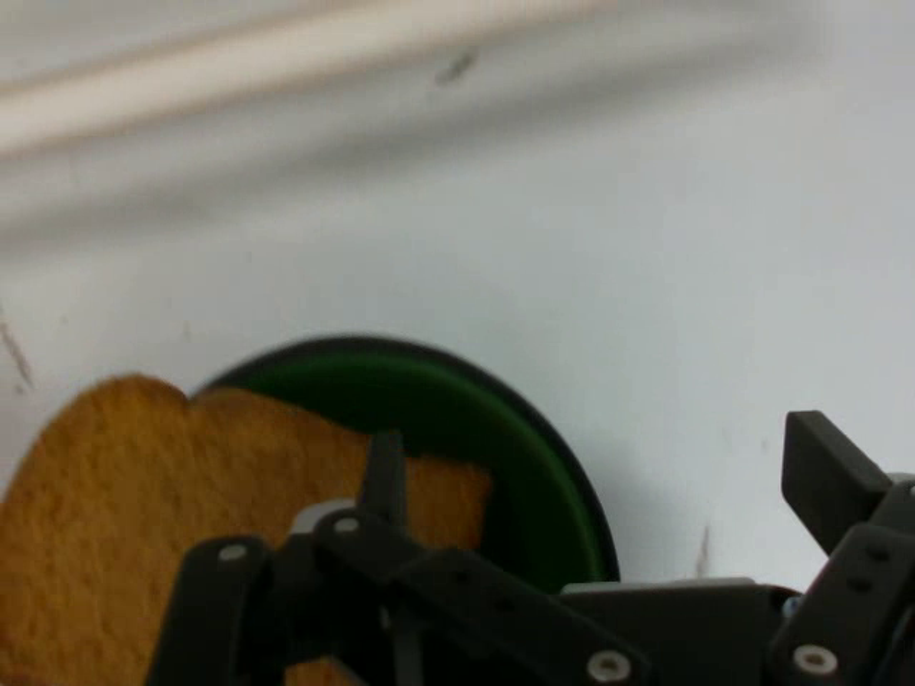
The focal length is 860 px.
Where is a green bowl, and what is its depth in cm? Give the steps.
Position in the image: (486, 429)
Opposite edges: (291, 346), (612, 540)
Span in the image = √((612 − 291)² + (540 − 346)²) = 375 px
Physical span ≈ 11.6 cm
Distance from the camera = focal length × physical span / span in the image = 860 × 11.6 / 375 = 26.6 cm
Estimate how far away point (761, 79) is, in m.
0.305
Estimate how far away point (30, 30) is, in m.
0.306
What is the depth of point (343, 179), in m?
0.314
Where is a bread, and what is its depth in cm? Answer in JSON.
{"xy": [116, 500], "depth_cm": 23.2}
